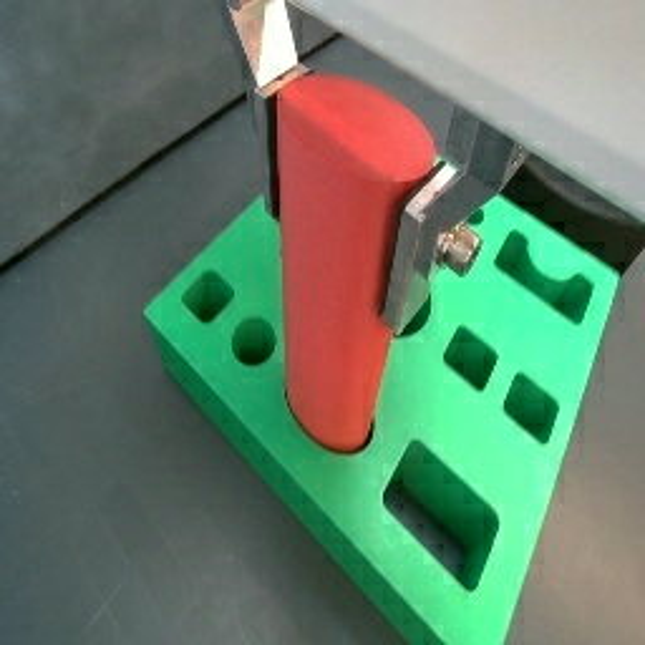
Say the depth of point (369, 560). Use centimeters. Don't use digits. eighteen centimetres
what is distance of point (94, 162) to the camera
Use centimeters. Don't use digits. thirty-four centimetres
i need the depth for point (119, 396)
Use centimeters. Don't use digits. twenty-seven centimetres
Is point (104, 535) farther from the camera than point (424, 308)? no
